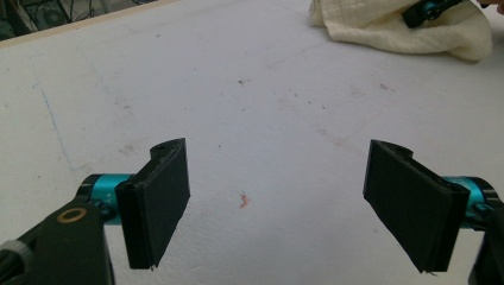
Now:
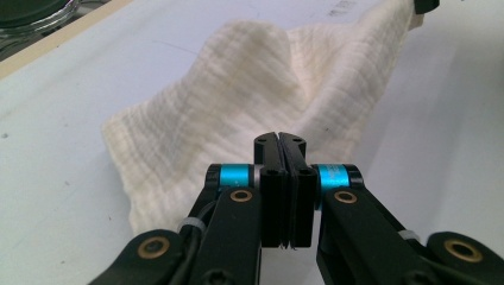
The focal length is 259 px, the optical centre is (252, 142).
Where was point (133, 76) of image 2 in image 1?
[254, 22]
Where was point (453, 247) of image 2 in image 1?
on the gripper
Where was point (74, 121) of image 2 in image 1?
[205, 38]
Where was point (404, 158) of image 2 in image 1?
[485, 122]
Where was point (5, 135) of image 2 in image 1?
[157, 36]
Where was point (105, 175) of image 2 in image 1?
[222, 71]
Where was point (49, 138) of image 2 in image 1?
[186, 43]
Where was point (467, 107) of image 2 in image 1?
out of view
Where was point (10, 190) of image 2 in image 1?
[155, 64]
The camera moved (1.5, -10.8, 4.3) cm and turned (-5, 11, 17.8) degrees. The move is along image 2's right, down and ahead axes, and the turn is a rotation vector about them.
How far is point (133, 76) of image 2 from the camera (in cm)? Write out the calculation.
Same point in image 1: (254, 22)
Lens distortion: small
Without the rotation = (254, 22) rotated by (5, -11, -17.8) degrees = (160, 3)
Disparity in y = 3 - 76 = -73 px
Pixels from centre = 3 - 142 = -139 px
Depth = (focal length * move down - pixels from centre * move ahead) / disparity = (259 * (-10.8) - (-139) * 4.3) / (-73) = (-2797.2 - (-597.7)) / (-73) = -2199.5 / (-73) = 30.1 cm
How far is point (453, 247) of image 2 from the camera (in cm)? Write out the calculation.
Same point in image 1: it moves with the camera, so can't triangulate
Depth ~ 5.6 cm
